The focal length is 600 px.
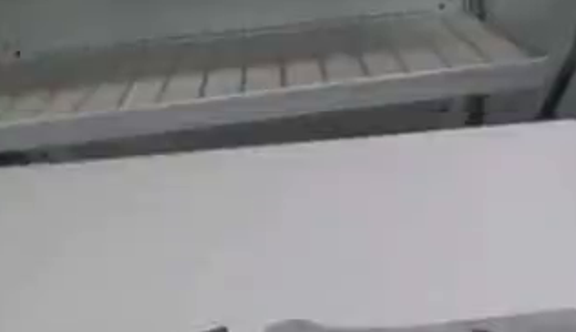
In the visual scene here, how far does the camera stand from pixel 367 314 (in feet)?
0.90

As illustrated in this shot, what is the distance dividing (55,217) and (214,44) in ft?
2.41

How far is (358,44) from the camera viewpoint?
3.262 ft

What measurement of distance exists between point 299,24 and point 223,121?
408 millimetres

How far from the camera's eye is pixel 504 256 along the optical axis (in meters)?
0.31

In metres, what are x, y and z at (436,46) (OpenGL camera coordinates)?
(0.235, 0.187, -0.948)

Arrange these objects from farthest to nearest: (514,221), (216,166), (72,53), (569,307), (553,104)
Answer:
(72,53) > (553,104) > (216,166) > (514,221) > (569,307)

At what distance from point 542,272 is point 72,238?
0.27 m

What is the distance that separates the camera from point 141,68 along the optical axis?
0.99 metres

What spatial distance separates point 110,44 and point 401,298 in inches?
39.07

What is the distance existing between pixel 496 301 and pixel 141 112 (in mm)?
631

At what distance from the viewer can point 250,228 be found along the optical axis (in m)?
0.36

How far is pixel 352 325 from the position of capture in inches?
10.62

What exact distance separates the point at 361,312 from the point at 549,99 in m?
0.65

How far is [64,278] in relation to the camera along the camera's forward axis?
1.083 feet

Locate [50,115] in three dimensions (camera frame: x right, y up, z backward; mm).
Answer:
(-325, 68, -840)

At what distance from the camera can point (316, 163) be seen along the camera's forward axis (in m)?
0.44

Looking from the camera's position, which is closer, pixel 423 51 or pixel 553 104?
pixel 553 104

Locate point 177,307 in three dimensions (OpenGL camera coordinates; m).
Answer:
(-0.054, -0.070, -0.295)

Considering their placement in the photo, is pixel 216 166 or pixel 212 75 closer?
pixel 216 166

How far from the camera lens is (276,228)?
0.36m

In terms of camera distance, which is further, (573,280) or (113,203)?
(113,203)

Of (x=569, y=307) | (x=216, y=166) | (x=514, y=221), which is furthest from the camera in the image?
(x=216, y=166)
